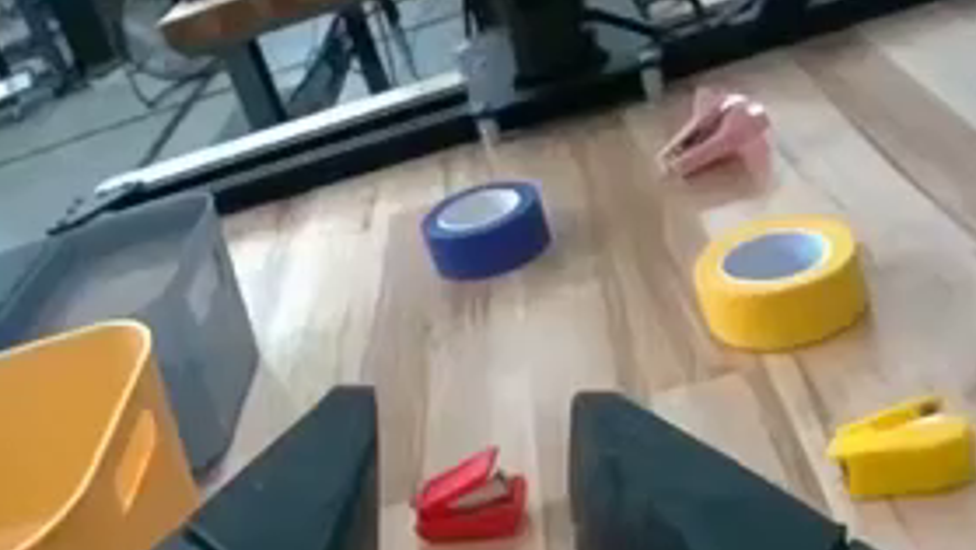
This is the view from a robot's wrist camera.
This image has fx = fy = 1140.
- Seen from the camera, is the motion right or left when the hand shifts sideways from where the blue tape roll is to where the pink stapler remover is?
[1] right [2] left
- [1]
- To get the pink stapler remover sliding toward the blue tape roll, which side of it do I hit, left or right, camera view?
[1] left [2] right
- [2]
